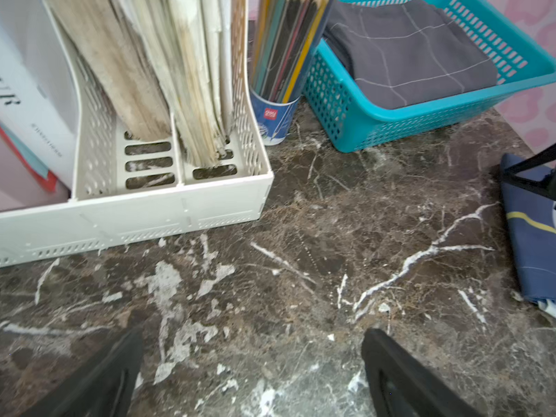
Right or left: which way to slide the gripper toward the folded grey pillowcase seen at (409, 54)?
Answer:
right
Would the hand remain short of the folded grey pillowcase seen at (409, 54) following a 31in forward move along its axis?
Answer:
no
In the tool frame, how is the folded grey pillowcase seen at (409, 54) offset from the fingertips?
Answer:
right 8.8in / up 4.7in / forward 12.8in
